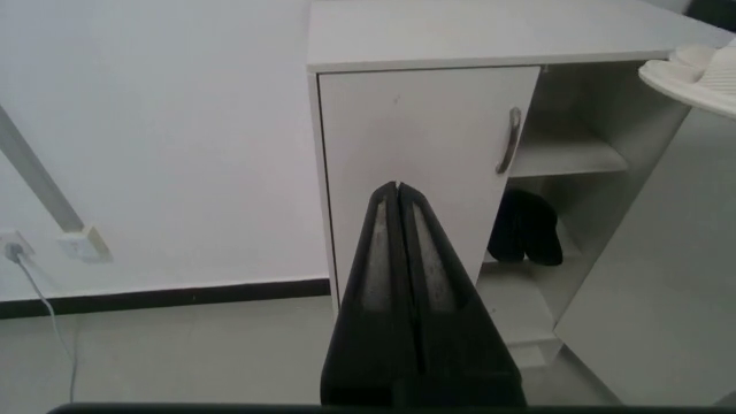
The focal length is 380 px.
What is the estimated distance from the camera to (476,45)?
42.0 centimetres

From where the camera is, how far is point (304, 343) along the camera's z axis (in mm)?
1018

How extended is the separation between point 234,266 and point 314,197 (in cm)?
33.1

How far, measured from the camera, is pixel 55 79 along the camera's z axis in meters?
0.653

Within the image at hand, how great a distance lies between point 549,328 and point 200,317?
0.925 meters

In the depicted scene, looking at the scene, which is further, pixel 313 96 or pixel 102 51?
pixel 102 51

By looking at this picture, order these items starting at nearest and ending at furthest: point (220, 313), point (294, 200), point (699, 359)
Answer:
point (699, 359) < point (294, 200) < point (220, 313)

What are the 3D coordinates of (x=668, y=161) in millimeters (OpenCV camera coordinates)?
(443, -74, 547)

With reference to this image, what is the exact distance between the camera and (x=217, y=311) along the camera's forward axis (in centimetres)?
108.1

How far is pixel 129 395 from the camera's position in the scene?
906 millimetres

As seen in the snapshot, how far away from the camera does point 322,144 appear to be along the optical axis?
433 mm

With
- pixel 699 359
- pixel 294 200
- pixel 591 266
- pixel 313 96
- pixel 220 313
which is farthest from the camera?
pixel 220 313

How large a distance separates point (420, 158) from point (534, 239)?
1.429 ft

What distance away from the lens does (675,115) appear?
21.22 inches

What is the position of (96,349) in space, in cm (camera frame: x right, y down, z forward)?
(-73.1, 37.1, 101.0)

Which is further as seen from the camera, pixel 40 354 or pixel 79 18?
pixel 40 354

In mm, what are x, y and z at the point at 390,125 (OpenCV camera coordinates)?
(28, -100, 439)

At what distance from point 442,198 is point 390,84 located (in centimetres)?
19.0

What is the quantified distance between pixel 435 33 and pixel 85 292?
1.125 meters

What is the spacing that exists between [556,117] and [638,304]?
37.9 cm

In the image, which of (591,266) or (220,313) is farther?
(220,313)

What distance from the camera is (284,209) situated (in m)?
0.895

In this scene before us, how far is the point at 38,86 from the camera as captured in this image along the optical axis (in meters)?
0.660
